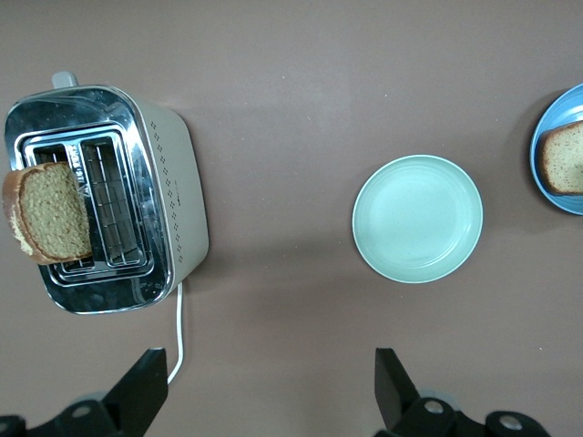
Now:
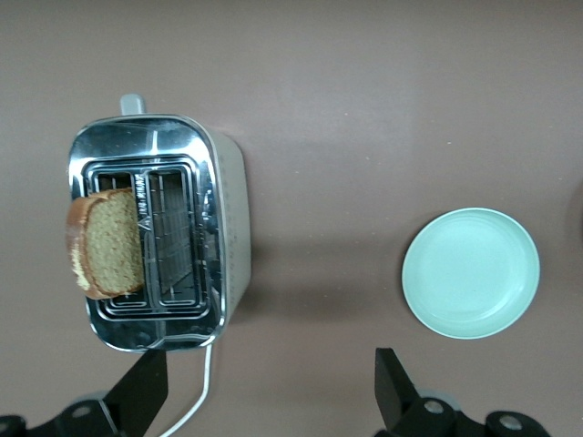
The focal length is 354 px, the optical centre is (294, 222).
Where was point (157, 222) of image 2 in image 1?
[99, 191]
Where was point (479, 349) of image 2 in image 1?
[436, 292]
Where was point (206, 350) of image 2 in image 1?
[176, 319]
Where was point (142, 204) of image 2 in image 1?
[79, 173]
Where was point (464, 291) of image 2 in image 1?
[415, 238]
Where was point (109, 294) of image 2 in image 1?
[56, 258]
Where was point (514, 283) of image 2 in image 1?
[461, 225]
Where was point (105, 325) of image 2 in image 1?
[59, 291]
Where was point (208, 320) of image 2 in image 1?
[154, 277]
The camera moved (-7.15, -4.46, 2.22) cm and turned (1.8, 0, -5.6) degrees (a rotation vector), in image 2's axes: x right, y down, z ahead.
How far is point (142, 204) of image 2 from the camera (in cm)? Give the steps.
Same point in image 1: (79, 173)
Lens distortion: small
Without the rotation = (79, 173) rotated by (-1.8, 0, 5.6) degrees = (85, 164)
Parallax in x = 85 − 142 = -57 px
Pixels from centre = 85 − 294 = -209 px
Depth = (focal length × move right − pixels from centre × move ahead) ÷ parallax = (354 × (-7.15) − (-209) × 2.22) ÷ (-57) = (-2531.1 − (-463.98)) ÷ (-57) = -2067.12 ÷ (-57) = 36.3 cm
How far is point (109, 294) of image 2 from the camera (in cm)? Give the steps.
Same point in image 1: (56, 258)
Lens distortion: small
Without the rotation = (56, 258) rotated by (-1.8, 0, 5.6) degrees = (52, 246)
Parallax in x = 52 − 109 = -57 px
Pixels from centre = 52 − 294 = -242 px
Depth = (focal length × move right − pixels from centre × move ahead) ÷ parallax = (354 × (-7.15) − (-242) × 2.22) ÷ (-57) = (-2531.1 − (-537.24)) ÷ (-57) = -1993.86 ÷ (-57) = 35.0 cm
